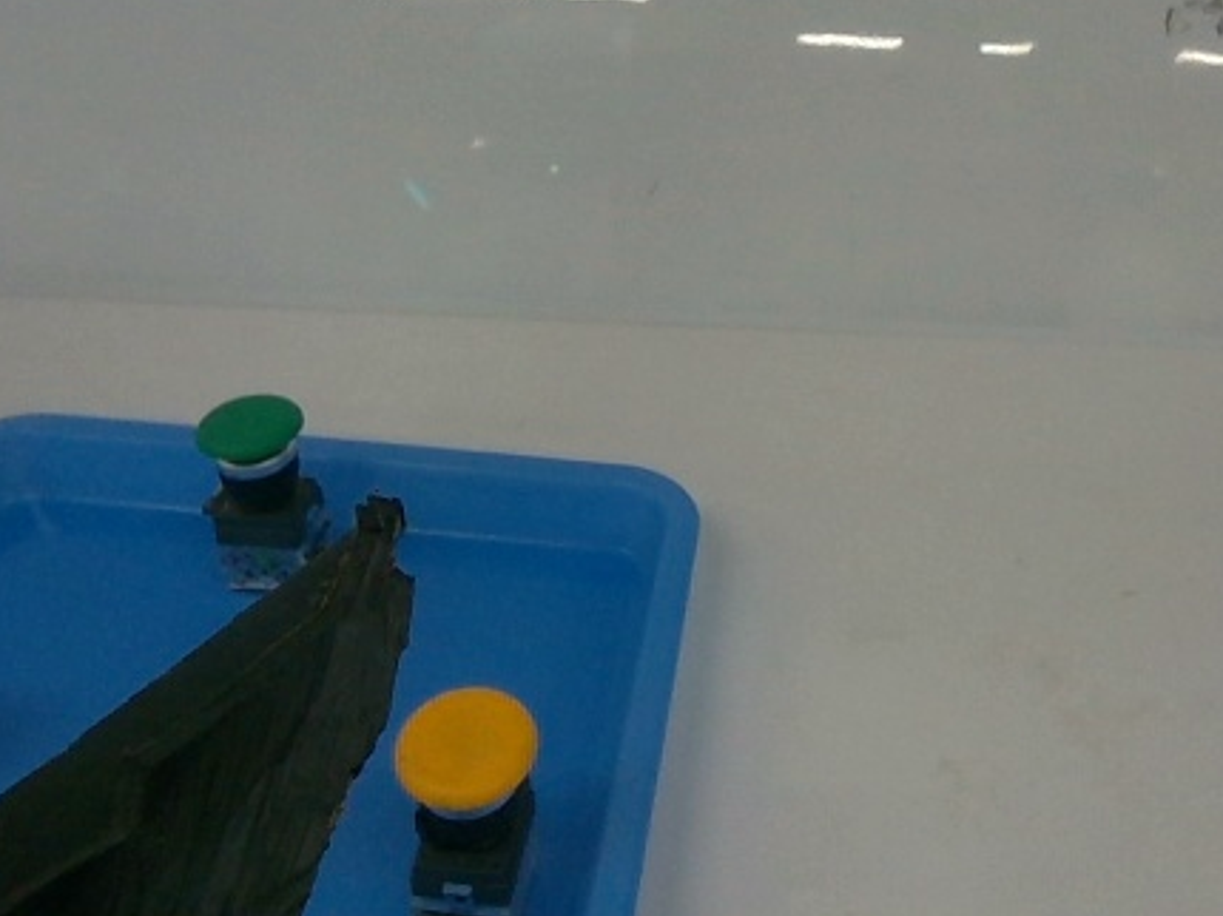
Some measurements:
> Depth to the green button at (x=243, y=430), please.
Around 42.0cm.
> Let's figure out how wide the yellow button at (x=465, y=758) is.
Around 3.6cm.
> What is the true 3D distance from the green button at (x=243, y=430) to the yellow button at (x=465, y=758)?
Around 17.7cm.
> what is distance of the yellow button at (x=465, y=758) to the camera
Around 30.6cm.
